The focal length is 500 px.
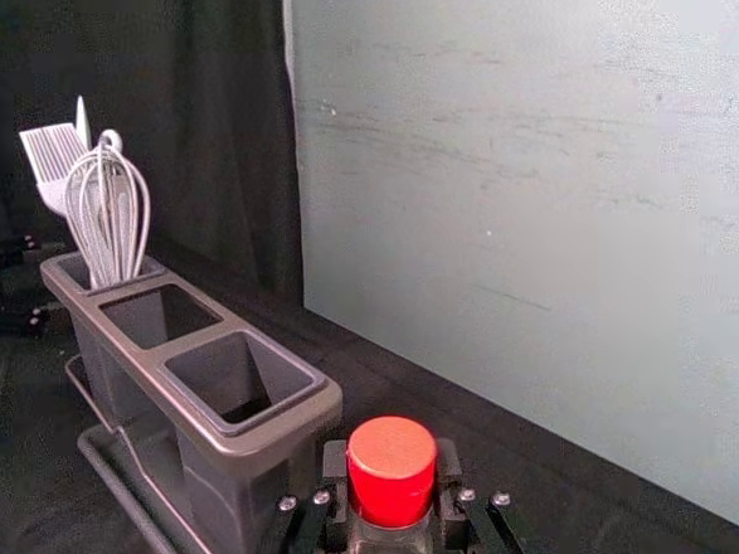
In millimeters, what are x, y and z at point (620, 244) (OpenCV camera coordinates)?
(314, -40, 627)

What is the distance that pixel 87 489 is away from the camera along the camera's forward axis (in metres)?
0.351

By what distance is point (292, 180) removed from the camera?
94.4 cm

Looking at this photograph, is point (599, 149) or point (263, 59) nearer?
point (599, 149)

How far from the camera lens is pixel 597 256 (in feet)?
2.132

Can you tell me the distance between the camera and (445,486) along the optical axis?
0.146 metres

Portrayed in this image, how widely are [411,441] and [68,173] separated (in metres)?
0.262

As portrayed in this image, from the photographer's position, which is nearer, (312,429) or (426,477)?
(426,477)

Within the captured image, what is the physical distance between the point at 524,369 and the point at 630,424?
0.160m

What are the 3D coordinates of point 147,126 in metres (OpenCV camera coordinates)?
(-0.380, -0.258, 0.833)

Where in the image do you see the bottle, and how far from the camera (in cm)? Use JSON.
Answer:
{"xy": [393, 467], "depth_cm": 13.9}

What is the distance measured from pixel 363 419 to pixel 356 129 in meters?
0.557

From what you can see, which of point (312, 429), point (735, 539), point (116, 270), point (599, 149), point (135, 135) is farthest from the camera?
point (135, 135)

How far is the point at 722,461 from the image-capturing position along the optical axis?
0.633 meters

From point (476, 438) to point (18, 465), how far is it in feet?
1.179

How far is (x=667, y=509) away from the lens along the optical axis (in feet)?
1.167

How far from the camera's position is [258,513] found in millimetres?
210

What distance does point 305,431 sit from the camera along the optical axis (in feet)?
0.650
